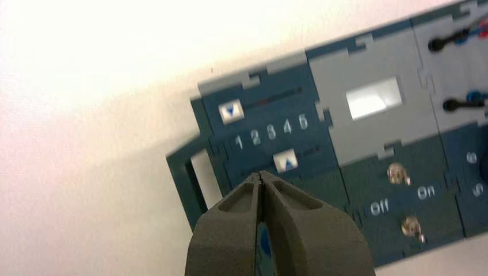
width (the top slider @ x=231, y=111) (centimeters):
2.0
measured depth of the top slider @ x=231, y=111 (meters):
0.222
